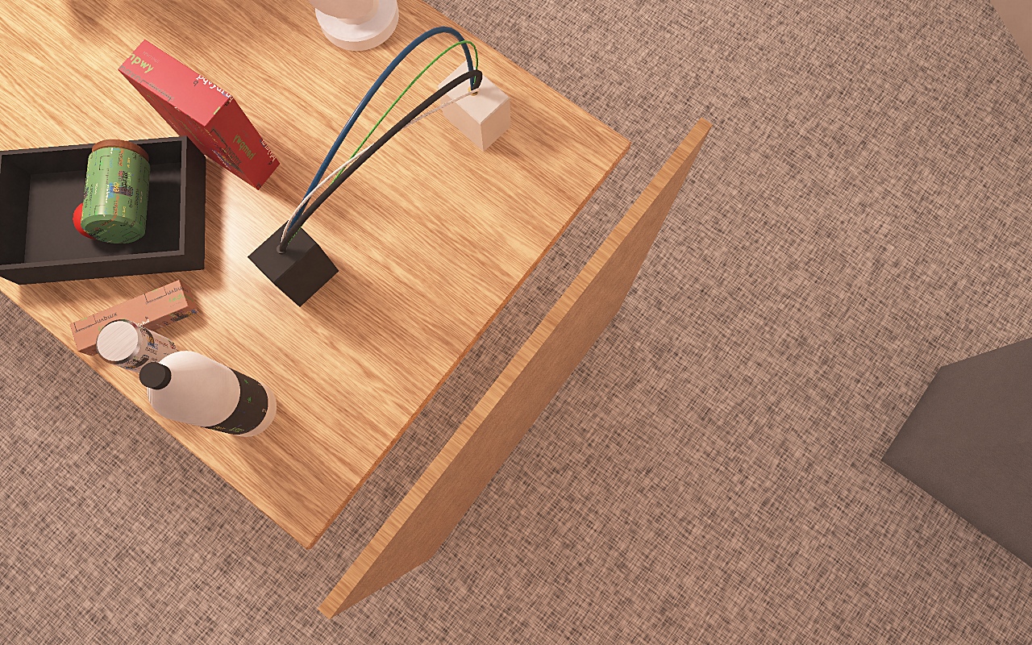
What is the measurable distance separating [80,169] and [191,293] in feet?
0.984

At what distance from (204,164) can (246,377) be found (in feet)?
1.354

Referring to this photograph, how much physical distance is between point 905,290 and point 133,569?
7.432 feet

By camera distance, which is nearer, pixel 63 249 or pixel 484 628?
pixel 63 249

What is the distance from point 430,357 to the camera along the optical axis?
1177 mm

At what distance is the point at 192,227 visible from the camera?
118.0 cm

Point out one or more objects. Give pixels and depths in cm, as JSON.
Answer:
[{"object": "bottle", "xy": [208, 394], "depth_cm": 92.2}, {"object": "jar", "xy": [116, 192], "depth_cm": 111.2}]

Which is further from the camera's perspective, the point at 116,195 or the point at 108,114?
the point at 108,114

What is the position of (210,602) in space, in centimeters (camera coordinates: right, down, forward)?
(-80.0, 73.4, 195.5)

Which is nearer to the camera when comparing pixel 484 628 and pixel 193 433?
pixel 193 433

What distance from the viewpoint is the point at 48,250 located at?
48.04 inches

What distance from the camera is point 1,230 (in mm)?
1166

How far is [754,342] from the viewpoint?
6.920ft

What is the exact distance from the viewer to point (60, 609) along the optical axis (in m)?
1.953

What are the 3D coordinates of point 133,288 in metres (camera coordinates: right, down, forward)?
(-0.619, -0.055, 1.207)

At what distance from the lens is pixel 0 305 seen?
215.0cm

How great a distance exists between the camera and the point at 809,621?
193.4 cm

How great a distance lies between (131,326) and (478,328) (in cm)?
50.4
